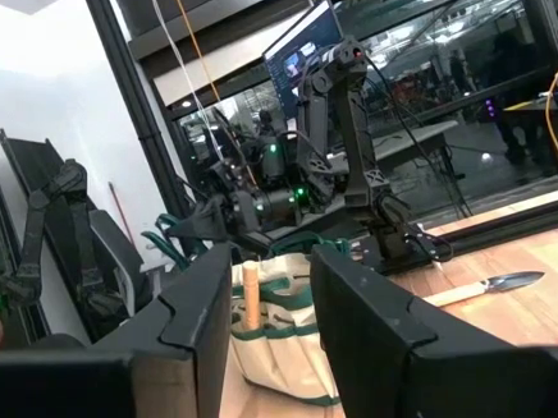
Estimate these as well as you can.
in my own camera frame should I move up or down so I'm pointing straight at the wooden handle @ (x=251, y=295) Down.
